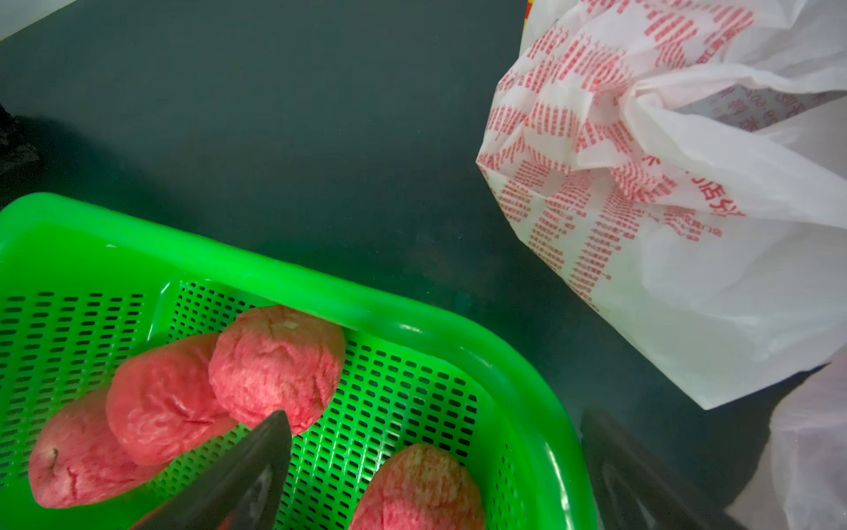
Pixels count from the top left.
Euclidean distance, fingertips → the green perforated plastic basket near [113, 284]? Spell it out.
two hundred ninety-one millimetres
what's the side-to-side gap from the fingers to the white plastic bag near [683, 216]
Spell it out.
right: one hundred seven millimetres
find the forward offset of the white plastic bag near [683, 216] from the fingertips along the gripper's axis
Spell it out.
fifty-six millimetres
